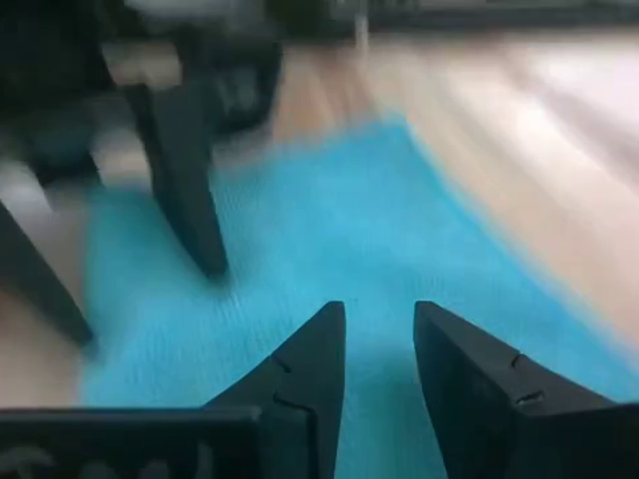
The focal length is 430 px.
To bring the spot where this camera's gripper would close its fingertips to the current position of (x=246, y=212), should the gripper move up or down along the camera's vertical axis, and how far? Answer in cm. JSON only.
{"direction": "up", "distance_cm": 3.0}

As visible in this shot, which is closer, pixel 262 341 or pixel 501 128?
pixel 262 341

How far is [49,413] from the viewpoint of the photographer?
0.119ft

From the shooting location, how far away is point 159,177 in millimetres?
166

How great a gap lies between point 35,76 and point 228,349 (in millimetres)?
114

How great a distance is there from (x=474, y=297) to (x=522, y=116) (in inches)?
6.54

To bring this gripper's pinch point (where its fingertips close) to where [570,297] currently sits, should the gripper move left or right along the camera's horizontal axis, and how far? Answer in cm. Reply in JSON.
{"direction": "right", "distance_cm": 7.1}

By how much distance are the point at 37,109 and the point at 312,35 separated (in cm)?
26.8

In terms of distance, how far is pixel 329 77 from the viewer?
31.0 centimetres

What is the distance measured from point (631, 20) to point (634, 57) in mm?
104

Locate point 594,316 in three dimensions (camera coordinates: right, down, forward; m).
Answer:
(0.091, 0.025, 0.138)

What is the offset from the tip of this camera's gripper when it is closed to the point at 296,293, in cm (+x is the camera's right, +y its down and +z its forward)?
(-2.3, -0.1, 3.8)

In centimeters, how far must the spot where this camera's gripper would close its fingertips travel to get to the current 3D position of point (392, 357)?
2.4

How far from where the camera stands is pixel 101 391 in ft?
0.390

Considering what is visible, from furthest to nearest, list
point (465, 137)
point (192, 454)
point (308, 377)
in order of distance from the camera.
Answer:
point (465, 137) → point (308, 377) → point (192, 454)

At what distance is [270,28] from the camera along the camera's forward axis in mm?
183

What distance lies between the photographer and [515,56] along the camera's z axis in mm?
349

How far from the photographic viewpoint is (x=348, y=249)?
16.4cm

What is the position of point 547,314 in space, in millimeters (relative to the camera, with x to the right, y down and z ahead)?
(75, 25, 137)

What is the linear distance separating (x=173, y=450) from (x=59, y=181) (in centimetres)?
18.2

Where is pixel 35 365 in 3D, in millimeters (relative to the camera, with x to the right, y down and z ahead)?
(-83, 37, 129)

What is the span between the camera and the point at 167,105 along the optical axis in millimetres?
155

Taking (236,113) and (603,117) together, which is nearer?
(236,113)

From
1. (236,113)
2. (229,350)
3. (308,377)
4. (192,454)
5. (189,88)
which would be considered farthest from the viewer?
(236,113)

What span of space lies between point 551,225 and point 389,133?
0.315 feet

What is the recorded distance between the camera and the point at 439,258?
159 mm

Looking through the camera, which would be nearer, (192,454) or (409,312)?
(192,454)
